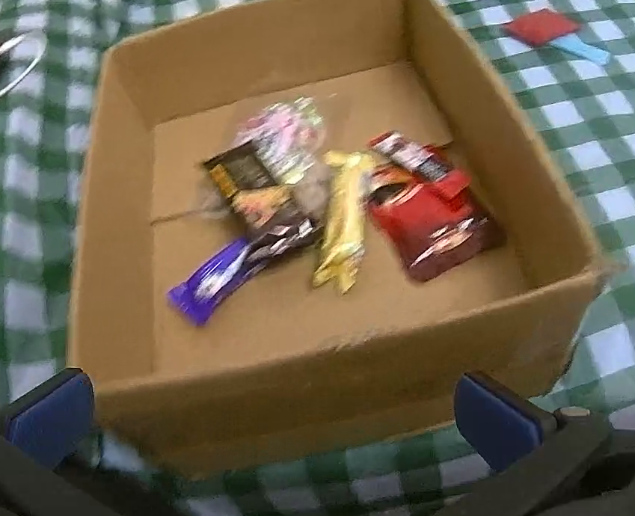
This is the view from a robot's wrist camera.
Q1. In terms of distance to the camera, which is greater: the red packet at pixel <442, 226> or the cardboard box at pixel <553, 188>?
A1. the red packet

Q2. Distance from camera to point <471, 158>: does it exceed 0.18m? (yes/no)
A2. yes

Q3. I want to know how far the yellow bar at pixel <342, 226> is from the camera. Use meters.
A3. around 0.381m

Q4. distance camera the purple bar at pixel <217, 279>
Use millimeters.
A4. around 373mm

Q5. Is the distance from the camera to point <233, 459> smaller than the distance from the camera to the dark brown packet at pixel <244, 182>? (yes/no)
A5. yes

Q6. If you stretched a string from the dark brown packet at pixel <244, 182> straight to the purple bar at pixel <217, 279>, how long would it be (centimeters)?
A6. around 7.8cm

